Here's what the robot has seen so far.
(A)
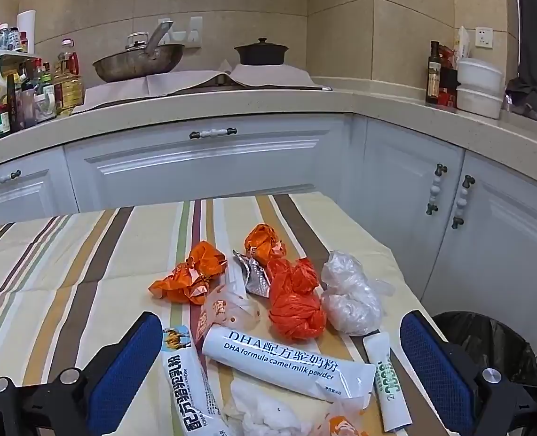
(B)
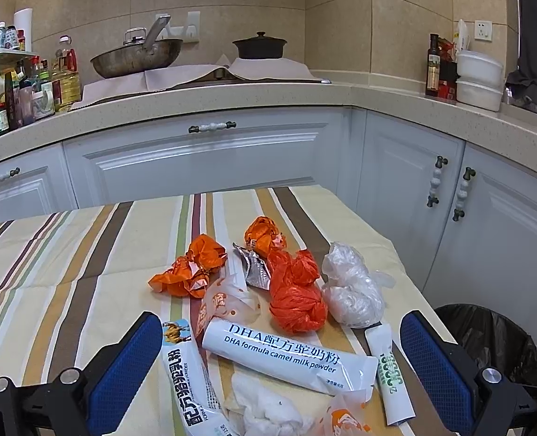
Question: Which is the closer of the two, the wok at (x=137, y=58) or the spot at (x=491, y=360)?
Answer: spot at (x=491, y=360)

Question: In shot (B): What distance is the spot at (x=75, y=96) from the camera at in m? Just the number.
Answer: 0.776

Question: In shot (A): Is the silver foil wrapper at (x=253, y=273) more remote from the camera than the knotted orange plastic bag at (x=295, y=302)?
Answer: Yes.

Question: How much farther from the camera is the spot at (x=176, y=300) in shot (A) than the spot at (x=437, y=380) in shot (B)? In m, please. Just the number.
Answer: 0.203

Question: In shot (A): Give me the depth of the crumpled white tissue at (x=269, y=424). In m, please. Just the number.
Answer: 0.137

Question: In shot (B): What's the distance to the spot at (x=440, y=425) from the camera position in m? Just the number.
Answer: 0.141

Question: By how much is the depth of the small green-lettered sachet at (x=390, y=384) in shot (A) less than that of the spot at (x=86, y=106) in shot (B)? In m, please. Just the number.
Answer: 0.421

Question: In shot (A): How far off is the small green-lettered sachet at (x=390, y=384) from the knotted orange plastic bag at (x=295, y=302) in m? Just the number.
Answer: 0.103

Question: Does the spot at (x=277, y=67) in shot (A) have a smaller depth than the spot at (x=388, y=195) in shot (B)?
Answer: No.

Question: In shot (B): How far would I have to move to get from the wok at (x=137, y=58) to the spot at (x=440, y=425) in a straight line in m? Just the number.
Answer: 0.972

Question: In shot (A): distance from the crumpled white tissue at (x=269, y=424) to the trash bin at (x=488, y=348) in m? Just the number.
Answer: 0.534

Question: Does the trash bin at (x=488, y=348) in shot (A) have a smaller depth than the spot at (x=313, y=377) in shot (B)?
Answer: No.

